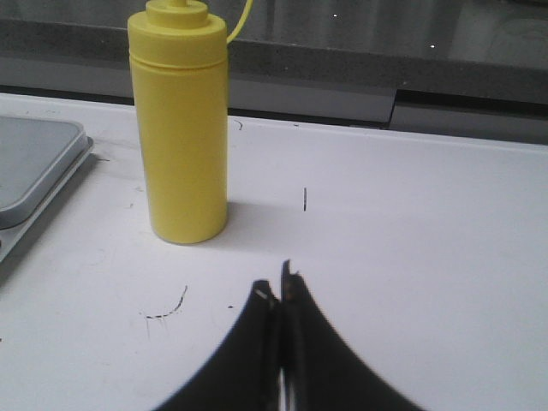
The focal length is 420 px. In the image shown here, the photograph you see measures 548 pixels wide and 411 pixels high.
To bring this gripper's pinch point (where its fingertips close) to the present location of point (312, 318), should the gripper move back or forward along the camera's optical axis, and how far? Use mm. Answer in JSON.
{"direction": "back", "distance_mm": 27}

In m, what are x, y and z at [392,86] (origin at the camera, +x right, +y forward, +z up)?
(0.140, 0.490, 0.126)

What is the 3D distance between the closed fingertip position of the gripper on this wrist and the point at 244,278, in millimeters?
197

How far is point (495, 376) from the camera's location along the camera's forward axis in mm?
259

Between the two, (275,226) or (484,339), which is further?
(275,226)

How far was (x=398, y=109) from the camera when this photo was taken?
51.9cm

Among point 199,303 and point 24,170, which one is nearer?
point 199,303

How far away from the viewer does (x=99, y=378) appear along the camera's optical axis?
0.241 metres

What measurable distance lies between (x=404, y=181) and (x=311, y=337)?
1.245 feet

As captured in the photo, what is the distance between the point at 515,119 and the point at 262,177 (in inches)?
12.84

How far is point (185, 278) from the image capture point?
0.306m

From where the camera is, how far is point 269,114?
53.5cm

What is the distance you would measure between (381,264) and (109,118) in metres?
0.359

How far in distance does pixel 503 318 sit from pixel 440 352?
0.062 m

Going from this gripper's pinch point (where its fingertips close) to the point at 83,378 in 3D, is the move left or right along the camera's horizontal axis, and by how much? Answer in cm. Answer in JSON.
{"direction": "left", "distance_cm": 10.9}

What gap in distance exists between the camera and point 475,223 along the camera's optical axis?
0.386 m

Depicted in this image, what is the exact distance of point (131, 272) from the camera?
1.007 ft

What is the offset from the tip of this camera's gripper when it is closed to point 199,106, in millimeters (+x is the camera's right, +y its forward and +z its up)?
(-49, 152, 88)

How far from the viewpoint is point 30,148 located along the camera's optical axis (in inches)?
14.44

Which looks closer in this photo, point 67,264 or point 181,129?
point 181,129

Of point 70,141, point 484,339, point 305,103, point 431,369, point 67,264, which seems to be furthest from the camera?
point 305,103

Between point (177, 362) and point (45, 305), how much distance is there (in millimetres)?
100

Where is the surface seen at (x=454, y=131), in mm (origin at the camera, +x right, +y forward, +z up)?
(229, 531, 80)

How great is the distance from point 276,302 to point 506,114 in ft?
1.702

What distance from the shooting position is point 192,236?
32.9cm

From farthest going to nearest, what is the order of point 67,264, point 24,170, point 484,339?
point 24,170 → point 67,264 → point 484,339

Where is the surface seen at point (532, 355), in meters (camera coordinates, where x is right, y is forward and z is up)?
(0.168, 0.273, -0.103)
